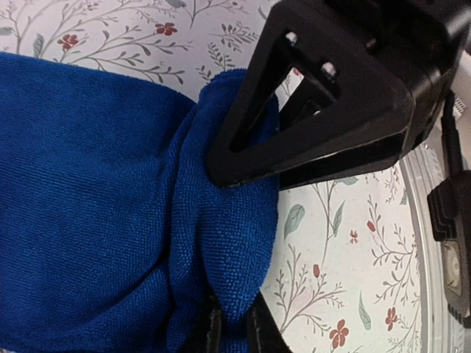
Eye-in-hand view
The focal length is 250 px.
Which image half, left or right, should the arm drop a lid in so it shares a side with the part of the floral table cover at (341, 290)?
(1) right
(2) left
(1) right
If the hand sits mid-frame, which side of it, left or right, has more room to spare because of the floral table cover at (341, 290)?
(1) right
(2) left
(2) left
Does a rightward nudge carry the blue towel at (120, 234) toward the centre or away from the centre of the image?
(1) away from the centre
(2) toward the centre
(2) toward the centre
